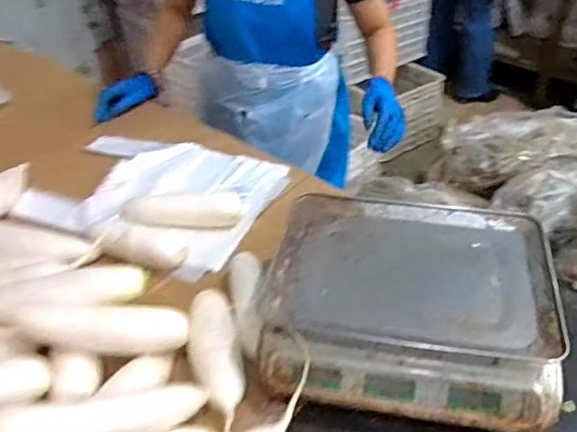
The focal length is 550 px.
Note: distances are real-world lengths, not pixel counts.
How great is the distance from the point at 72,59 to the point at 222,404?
168.3 centimetres

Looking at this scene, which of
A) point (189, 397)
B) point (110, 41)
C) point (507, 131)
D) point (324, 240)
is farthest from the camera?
point (110, 41)

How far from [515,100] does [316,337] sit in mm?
2471

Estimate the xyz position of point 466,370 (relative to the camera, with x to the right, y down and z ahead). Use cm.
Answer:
(19.3, 16.7, 58.7)

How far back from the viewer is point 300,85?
3.790 feet

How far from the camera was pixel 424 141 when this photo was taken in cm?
255.4

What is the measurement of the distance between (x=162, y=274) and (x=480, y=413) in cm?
48.8

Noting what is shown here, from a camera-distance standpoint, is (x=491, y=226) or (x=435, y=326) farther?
(x=491, y=226)

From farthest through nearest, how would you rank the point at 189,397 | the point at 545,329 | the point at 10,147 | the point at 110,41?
the point at 110,41
the point at 10,147
the point at 189,397
the point at 545,329

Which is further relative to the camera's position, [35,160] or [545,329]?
[35,160]

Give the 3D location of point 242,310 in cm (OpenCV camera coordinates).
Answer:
(-5.8, 12.2, 71.1)

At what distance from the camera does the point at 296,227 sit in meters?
0.733

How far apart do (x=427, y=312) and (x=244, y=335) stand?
232mm

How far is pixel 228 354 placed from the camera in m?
0.662

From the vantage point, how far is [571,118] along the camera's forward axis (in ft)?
6.104

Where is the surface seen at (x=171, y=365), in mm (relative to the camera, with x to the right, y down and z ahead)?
(-142, 183, 682)

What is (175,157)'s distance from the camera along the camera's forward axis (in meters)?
1.008

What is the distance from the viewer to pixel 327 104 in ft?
3.855

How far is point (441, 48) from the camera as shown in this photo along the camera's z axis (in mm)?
2647

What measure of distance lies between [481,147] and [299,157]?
0.878 m

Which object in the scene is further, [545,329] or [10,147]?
[10,147]

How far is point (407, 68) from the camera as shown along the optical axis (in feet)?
8.111

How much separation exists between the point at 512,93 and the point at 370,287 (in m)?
2.352
